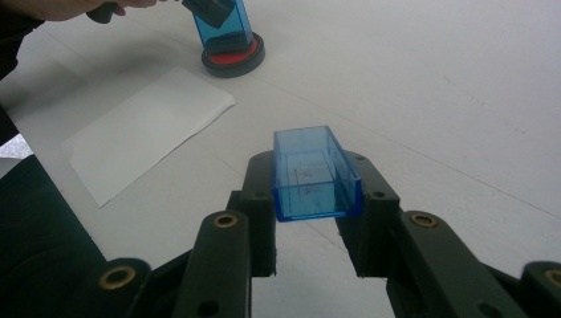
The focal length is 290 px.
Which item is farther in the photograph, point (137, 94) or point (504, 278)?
point (137, 94)

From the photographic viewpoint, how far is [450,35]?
280 millimetres

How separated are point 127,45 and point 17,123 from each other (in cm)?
15.5

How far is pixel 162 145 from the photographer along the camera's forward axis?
25.9 cm

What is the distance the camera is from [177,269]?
0.214 ft

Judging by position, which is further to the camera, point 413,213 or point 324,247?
point 324,247

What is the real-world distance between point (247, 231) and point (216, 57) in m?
0.271

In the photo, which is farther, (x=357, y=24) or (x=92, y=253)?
(x=357, y=24)

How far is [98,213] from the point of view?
0.745 feet

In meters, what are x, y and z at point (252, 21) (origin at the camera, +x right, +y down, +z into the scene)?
(-0.035, -0.172, 0.359)

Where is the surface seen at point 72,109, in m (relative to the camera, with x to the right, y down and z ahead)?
(-0.230, -0.055, 0.316)

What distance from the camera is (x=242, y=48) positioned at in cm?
29.5

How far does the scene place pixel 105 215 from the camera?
0.225 m

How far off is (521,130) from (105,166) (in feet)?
1.097

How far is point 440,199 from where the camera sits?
0.611 feet

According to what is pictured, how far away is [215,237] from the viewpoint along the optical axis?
0.065m

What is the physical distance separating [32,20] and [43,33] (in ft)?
0.668
